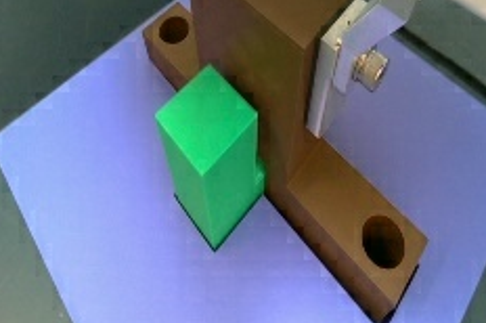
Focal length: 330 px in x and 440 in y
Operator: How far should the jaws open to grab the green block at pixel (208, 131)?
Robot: Roughly 0.063 m
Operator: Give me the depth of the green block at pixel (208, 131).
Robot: Roughly 0.128 m
